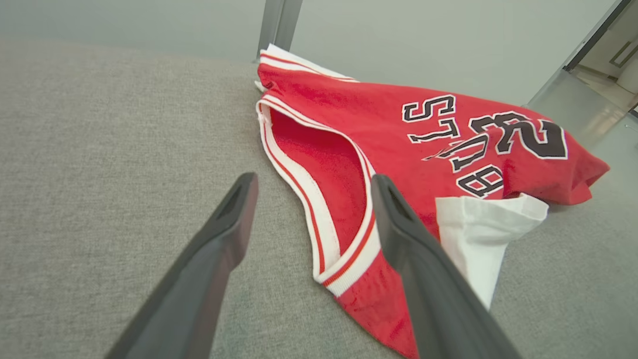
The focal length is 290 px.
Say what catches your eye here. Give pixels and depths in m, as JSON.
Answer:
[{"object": "jersey", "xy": [427, 134], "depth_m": 0.284}]

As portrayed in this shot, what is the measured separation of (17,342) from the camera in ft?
0.370

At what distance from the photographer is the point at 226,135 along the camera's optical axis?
0.237m

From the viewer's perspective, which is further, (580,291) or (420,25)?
(420,25)

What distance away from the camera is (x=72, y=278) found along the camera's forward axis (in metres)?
0.135

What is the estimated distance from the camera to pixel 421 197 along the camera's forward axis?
9.06 inches

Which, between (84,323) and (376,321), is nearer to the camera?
(84,323)

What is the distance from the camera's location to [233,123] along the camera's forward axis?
25.2 centimetres

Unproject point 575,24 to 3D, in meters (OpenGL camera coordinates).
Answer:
(0.791, 0.476, -0.855)

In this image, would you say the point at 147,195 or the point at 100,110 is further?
the point at 100,110

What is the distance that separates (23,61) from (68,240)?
21.4 centimetres

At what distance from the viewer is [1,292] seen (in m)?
0.121

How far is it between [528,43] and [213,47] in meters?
0.912

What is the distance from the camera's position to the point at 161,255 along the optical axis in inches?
6.18

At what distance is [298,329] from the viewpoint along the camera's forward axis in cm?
15.8

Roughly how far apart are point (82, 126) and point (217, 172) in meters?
0.106

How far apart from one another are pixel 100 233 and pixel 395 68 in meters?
0.790

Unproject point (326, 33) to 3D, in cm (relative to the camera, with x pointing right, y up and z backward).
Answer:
(1.7, 34.4, -65.2)
